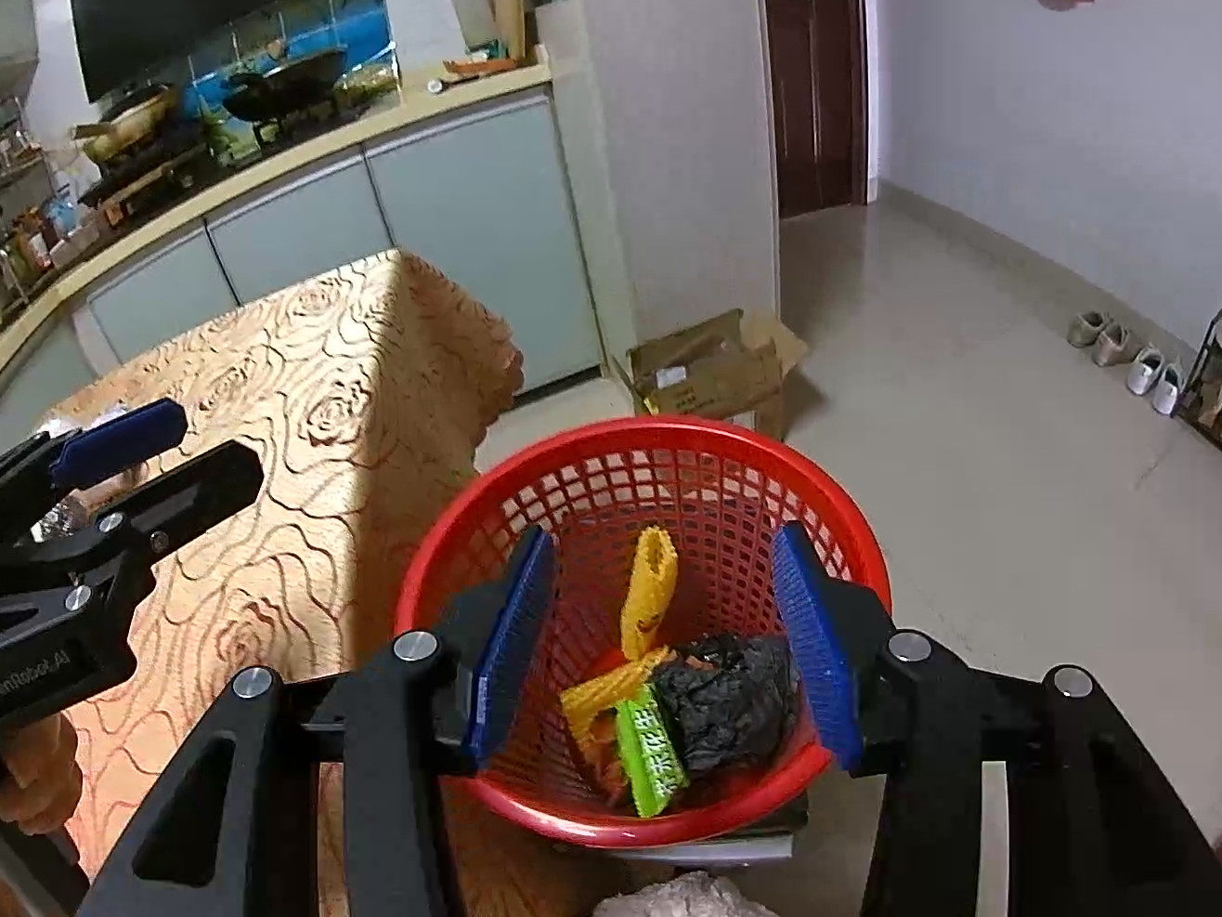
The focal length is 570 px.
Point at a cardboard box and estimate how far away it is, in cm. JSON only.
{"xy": [727, 365], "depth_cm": 103.6}
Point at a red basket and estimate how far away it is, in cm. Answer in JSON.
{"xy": [722, 487], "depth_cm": 29.7}
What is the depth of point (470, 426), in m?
0.653
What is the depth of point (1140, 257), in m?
1.186
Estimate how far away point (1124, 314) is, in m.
1.296
